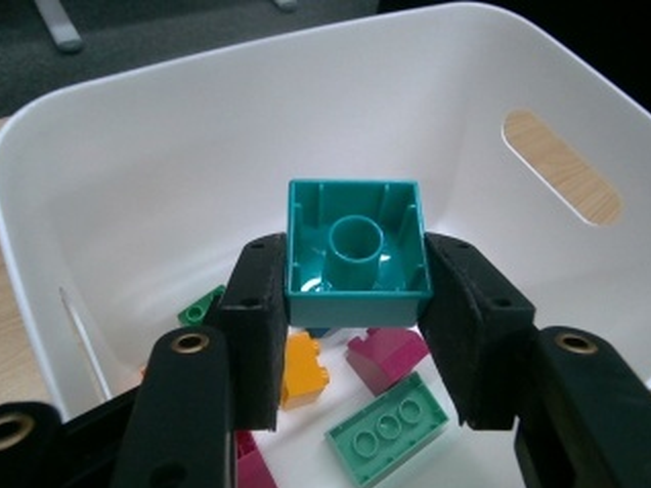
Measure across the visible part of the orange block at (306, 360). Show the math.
Physical size ≈ 3.2 cm
Endpoints: (303, 402), (309, 337)
Size in pixels = √((309 − 303)² + (402 − 337)²) = 65 px
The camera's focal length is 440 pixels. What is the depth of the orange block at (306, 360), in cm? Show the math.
Depth = focal length × physical size ÷ size in pixels = 440 × 3.2 ÷ 65 = 21.7 cm
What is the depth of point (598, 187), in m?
0.399
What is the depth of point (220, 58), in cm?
17.9
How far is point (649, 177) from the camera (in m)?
0.212
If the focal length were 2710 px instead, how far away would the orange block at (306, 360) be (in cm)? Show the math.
Depth = focal length × physical size ÷ size in pixels = 2710 × 3.2 ÷ 65 = 133.4 cm
